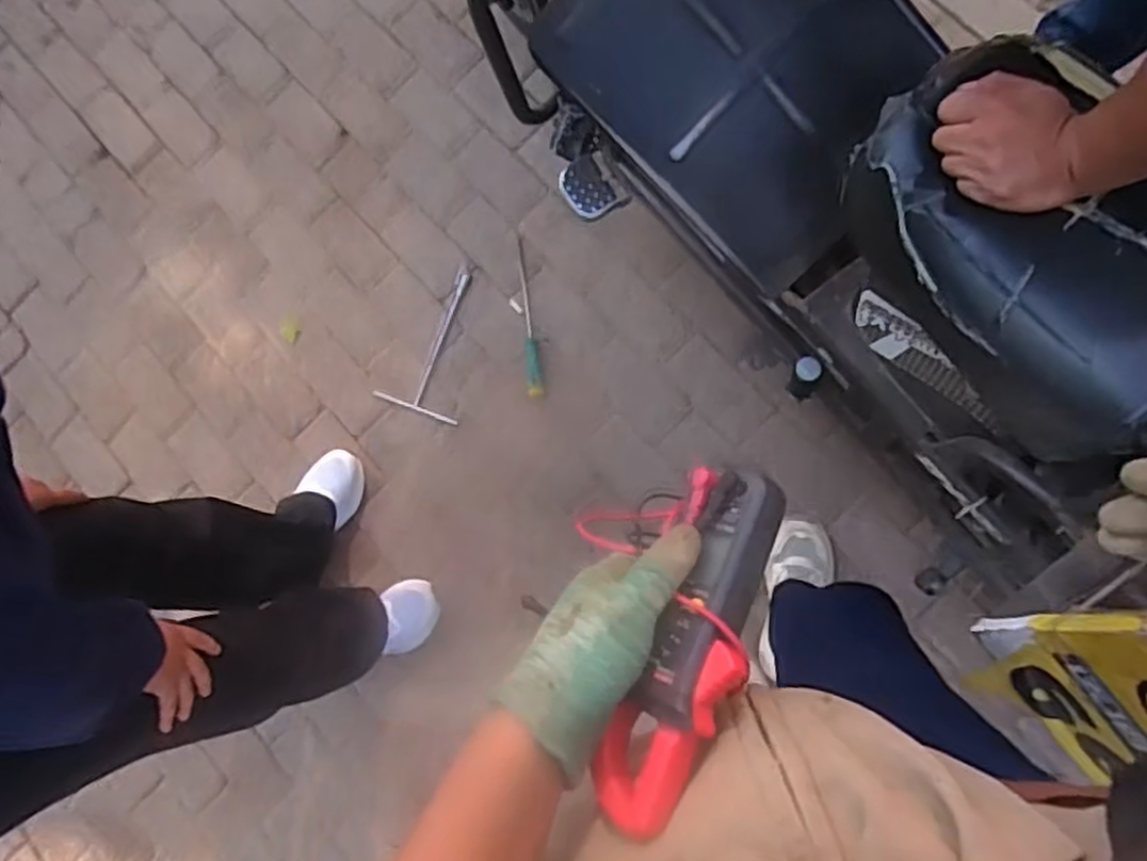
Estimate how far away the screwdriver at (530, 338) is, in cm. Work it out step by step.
Opposite edges: (522, 237), (534, 397)
Actual size across the line of sight ≈ 31.5 cm
Size in pixels = √((534 − 522)² + (397 − 237)²) = 160 px
Focal length ≈ 800 px
Depth = focal length × actual size ÷ size in pixels = 800 × 31.5 ÷ 160 = 157.5 cm
